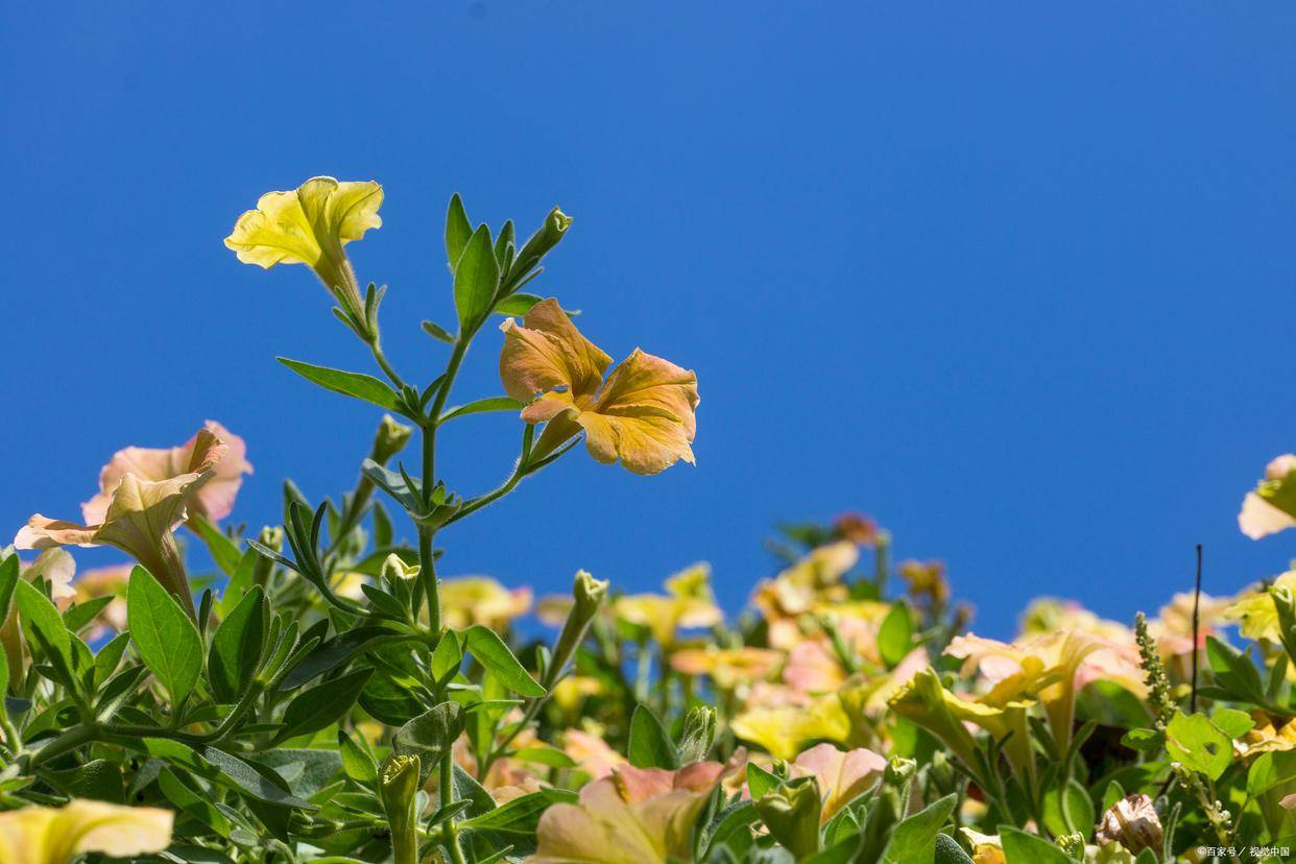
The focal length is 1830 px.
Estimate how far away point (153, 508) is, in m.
0.507
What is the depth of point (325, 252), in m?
0.518
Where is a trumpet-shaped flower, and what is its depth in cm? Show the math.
Location: (140, 517)
Edges: (21, 548), (223, 457)
Span in the image = sqrt((223 - 21)**2 + (548 - 457)**2) = 222 px
Real span ~ 6.2 cm
Distance = focal length * real span / span in the image = 1830 * 6.2 / 222 = 51.1 cm
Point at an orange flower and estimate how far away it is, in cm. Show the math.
Location: (595, 401)
Edges: (504, 343), (691, 450)
Span in the image = sqrt((691 - 504)**2 + (450 - 343)**2) = 215 px
Real span ~ 5.7 cm
Distance = focal length * real span / span in the image = 1830 * 5.7 / 215 = 48.5 cm
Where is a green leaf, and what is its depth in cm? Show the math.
Location: (164, 634)
Edges: (134, 569), (188, 695)
Span in the image = sqrt((188 - 134)**2 + (695 - 569)**2) = 137 px
Real span ~ 3.5 cm
Distance = focal length * real span / span in the image = 1830 * 3.5 / 137 = 46.8 cm
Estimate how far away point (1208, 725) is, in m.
0.519
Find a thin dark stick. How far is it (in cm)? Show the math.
Location: (1195, 634)
Edges: (1193, 713), (1199, 543)
Span in the image = sqrt((1199 - 1193)**2 + (713 - 543)**2) = 170 px
Real span ~ 5.6 cm
Distance = focal length * real span / span in the image = 1830 * 5.6 / 170 = 60.3 cm
